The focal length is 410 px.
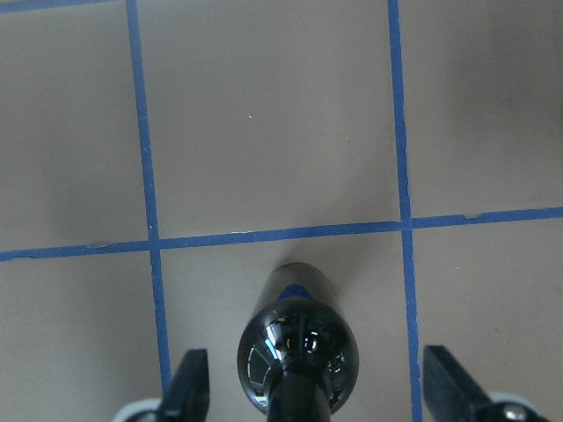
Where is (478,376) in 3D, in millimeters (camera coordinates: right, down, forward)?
(184, 162, 390)

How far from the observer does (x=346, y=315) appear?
392 millimetres

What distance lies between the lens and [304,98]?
1.257 ft

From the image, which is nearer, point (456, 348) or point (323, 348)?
point (323, 348)

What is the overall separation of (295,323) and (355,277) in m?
0.17

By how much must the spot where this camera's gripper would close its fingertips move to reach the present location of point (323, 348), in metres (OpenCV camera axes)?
(0.009, 0.018, 0.065)

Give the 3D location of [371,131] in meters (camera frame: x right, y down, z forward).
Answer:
(0.080, -0.072, 0.382)

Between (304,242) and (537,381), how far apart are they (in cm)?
26.0

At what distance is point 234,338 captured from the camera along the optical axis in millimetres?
398

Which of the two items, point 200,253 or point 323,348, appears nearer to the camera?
point 323,348

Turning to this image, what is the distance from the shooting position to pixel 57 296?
0.40 m

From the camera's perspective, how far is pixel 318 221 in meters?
0.39

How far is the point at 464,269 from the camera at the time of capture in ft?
1.26

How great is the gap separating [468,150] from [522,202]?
0.230 feet

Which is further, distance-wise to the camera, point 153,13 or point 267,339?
point 153,13

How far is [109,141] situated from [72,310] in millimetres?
171

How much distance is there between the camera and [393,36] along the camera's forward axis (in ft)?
1.24

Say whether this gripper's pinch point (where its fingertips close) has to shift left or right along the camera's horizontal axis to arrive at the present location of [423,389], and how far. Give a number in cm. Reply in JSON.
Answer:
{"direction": "right", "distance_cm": 4.0}

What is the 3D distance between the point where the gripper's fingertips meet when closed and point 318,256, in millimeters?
232

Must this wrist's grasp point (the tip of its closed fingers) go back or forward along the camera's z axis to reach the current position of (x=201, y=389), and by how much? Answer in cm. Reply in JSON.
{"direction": "back", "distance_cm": 2.4}

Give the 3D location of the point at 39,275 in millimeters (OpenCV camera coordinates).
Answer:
(-246, 67, 403)

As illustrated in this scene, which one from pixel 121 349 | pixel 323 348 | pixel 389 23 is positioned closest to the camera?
pixel 323 348

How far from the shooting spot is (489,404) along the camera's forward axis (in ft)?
0.36

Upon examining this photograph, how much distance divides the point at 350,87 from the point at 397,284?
0.629 feet

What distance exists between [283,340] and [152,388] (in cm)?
24.4

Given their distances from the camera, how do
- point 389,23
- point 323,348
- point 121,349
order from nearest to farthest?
point 323,348, point 389,23, point 121,349

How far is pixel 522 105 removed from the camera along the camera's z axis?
14.78 inches
